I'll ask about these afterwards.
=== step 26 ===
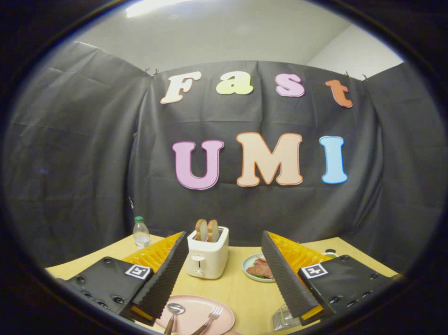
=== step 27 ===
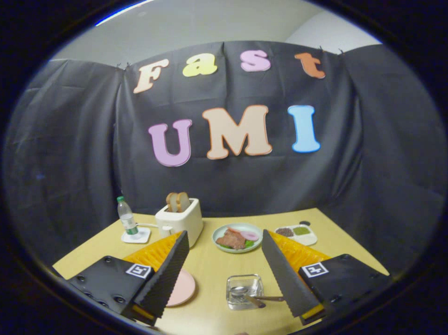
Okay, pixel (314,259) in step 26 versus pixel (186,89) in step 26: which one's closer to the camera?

pixel (314,259) in step 26

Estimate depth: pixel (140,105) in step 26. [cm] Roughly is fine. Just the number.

96

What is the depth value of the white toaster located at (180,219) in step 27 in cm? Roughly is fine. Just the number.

47

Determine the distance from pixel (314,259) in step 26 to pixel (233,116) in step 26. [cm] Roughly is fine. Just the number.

86

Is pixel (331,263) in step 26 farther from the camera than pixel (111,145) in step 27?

no

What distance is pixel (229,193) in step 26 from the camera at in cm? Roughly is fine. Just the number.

78

